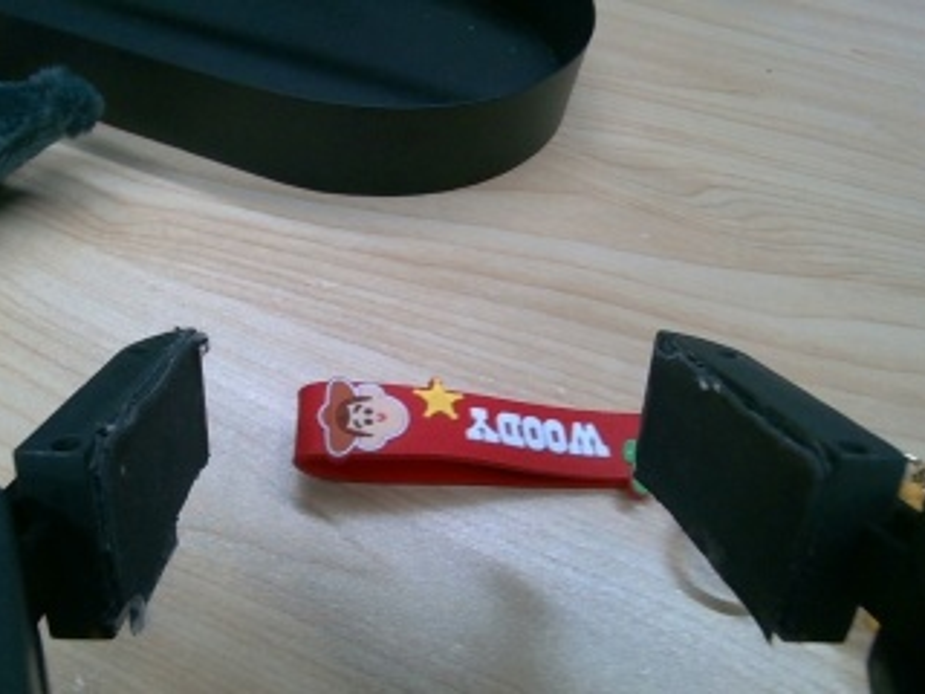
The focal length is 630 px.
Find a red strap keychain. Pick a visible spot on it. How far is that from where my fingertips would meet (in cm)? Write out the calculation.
Where the fingertips would meet: at (421, 383), depth ≈ 11.2 cm
Red strap keychain: at (383, 435), depth ≈ 12.3 cm
Forward = object depth - fingertip depth = 12.3 - 11.2 = 1.1 cm
Right of the fingertips ≈ -0.7 cm
Down from the fingertips ≈ 1.1 cm
Total distance = √(forward² + right² + down²) = √(1.1² + (-0.7)² + 1.1²) = 1.7 cm
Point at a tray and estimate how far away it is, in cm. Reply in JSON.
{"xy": [411, 125], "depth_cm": 17.1}
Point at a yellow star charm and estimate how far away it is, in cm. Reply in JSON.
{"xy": [437, 397], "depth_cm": 13.0}
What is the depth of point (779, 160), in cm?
21.8
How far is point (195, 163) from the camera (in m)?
0.19
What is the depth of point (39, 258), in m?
0.17
